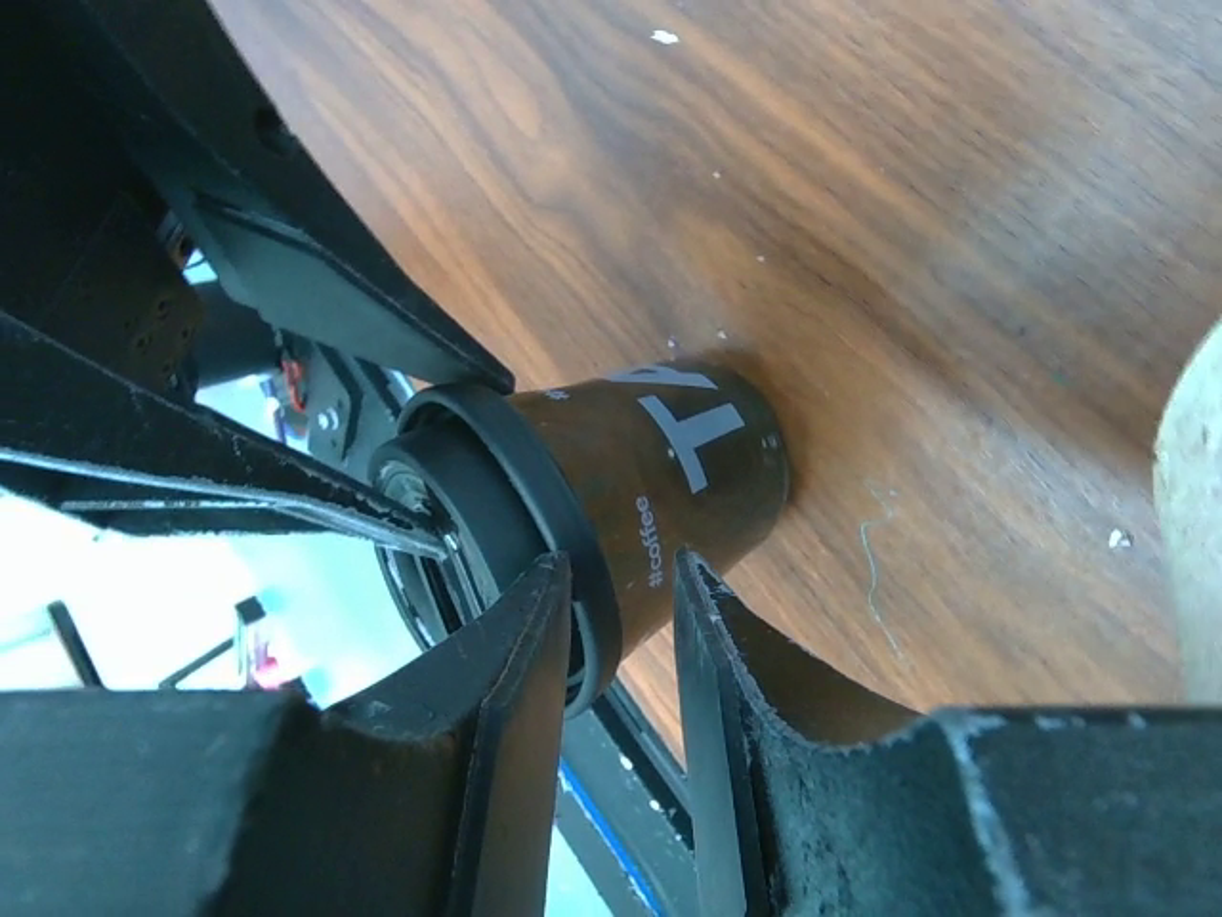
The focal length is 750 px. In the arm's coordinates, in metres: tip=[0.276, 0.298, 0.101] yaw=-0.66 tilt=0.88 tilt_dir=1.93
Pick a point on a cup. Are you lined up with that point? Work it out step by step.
Cup: at (697, 469)
Spot straight below the gripper: (858, 432)
Error right in the picture ≈ -0.016 m
Error up in the picture ≈ -0.001 m
Picture right, in the arm's axes = (cos(yaw), sin(yaw)) = (cos(-0.66), sin(-0.66)) = (0.790, -0.613)
Picture up, in the arm's axes = (-sin(yaw), cos(yaw)) = (0.613, 0.790)
Move = error right × picture right + error up × picture up = -0.016 × (0.790, -0.613) + (-0.001) × (0.613, 0.790) = (-0.013, 0.009) m
Goal = tip + move = (0.276, 0.298) + (-0.013, 0.009) = (0.263, 0.307) m
Length of the move = √((-0.013)² + 0.009²) = 0.016 m
Lined up (within 0.02 m)? 0.016 < 0.02, so yes
